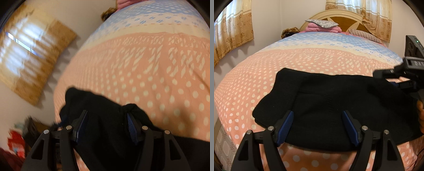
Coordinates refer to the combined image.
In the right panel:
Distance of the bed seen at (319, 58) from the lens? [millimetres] 276 mm
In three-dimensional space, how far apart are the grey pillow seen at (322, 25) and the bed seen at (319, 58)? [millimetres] 1112 mm
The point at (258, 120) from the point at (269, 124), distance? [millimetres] 22 mm
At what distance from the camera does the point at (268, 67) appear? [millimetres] 232 mm
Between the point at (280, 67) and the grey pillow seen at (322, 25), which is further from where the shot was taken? The grey pillow seen at (322, 25)
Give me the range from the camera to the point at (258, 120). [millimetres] 92 mm
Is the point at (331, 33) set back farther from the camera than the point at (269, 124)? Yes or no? Yes
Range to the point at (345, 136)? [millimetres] 83 mm
